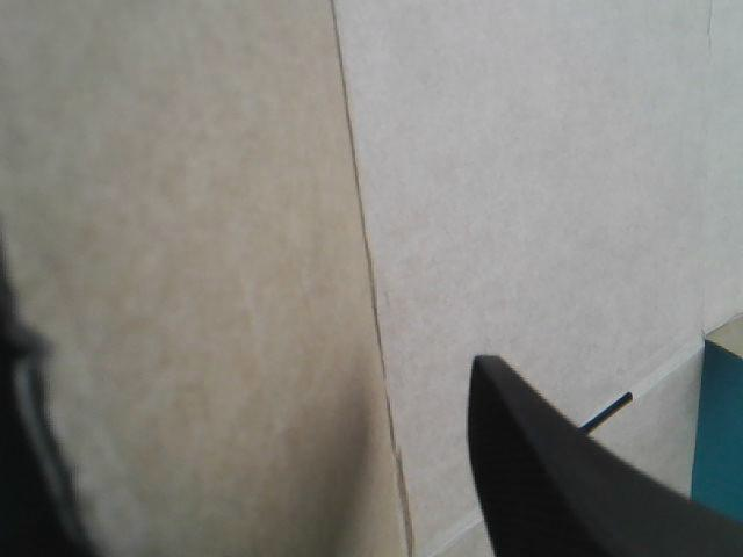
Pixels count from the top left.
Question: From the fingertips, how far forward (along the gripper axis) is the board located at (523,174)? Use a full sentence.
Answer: In the gripper's forward direction, the gap from the tips to the board located at (523,174) measures 6.5 cm.

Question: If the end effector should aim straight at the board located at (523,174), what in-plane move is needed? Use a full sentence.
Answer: The end effector points straight at the board located at (523,174) after shifting 4.5 cm right and 3.3 cm up.

